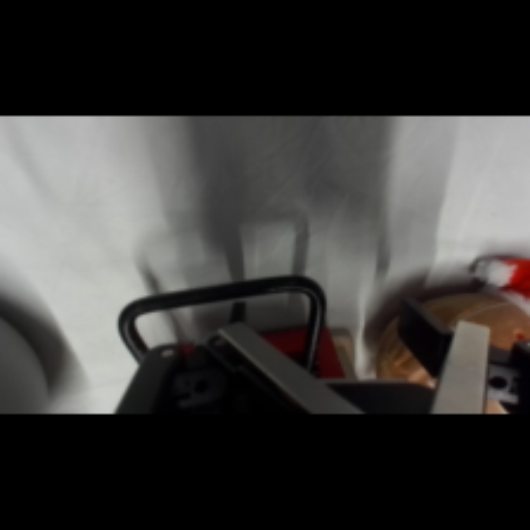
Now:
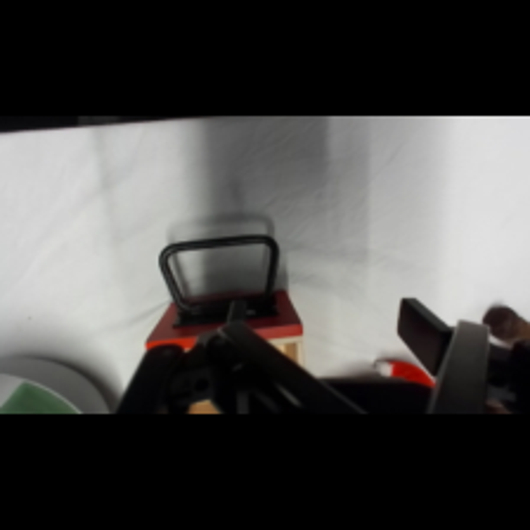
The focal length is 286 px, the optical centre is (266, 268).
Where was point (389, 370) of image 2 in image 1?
[505, 276]
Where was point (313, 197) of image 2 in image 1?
out of view
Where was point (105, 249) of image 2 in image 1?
out of view
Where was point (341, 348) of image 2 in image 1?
[421, 242]
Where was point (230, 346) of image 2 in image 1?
on the gripper
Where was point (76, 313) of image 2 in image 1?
out of view
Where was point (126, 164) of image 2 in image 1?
out of view
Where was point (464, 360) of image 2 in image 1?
on the gripper
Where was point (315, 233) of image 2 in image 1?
out of view
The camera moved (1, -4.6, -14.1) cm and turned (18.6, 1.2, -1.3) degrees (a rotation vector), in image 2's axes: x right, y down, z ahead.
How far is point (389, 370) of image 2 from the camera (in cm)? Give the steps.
In image 1: (505, 276)
Lens distortion: small
Corrected for the turn = (505, 276) rotated by (-18.6, -1.2, 1.3) degrees = (509, 378)
Parallax in x = 509 - 389 = 120 px
Pixels from centre = 509 - 266 = 243 px
Depth = (focal length × move right - pixels from centre × move ahead) / parallax = (286 × 1 - 243 × (-14.1)) / 120 = (286 - (-3426.3)) / 120 = 3712.3 / 120 = 30.9 cm
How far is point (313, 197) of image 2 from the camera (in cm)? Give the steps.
In image 1: out of view, so can't triangulate
Estimated depth ≈ 28.1 cm
